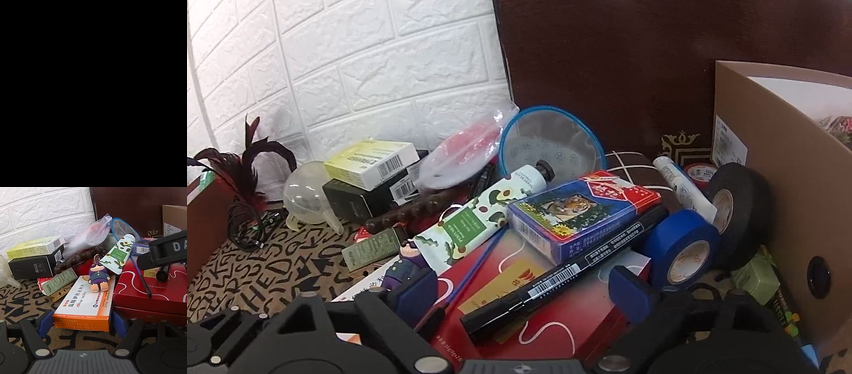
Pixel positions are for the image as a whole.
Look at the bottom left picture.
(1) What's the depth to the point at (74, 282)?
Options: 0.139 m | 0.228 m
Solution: 0.228 m
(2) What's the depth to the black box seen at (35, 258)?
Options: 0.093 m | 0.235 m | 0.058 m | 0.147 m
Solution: 0.235 m
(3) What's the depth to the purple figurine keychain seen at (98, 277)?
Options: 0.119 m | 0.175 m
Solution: 0.175 m
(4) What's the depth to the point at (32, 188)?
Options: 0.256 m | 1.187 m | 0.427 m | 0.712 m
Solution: 0.256 m
